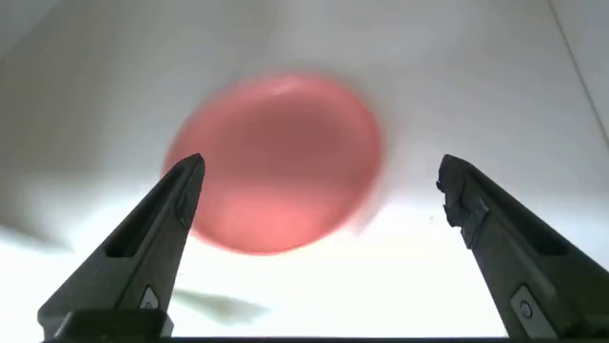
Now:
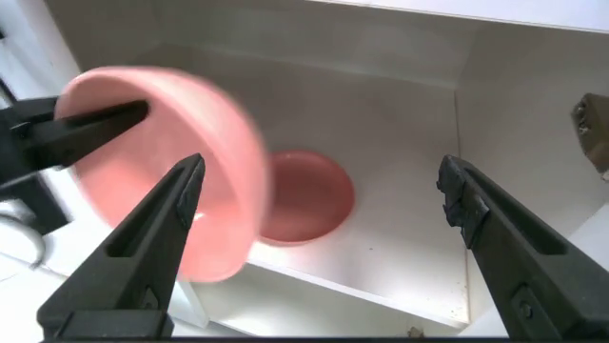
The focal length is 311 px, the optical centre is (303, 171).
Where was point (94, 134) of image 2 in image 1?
out of view
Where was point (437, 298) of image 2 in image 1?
hidden
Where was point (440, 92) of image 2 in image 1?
out of view
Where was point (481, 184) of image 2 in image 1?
on the gripper
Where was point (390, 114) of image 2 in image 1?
out of view
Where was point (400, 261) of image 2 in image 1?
hidden
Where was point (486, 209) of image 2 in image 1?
on the gripper
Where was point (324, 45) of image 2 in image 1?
out of view
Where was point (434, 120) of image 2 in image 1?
out of view
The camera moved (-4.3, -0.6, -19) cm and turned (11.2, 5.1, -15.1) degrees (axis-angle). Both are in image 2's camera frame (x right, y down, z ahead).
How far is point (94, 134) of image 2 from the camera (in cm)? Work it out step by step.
In image 1: out of view, so can't triangulate
Depth ≈ 20.5 cm
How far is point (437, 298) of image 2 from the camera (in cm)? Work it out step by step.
In image 1: hidden, so can't triangulate
Depth ≈ 33.7 cm
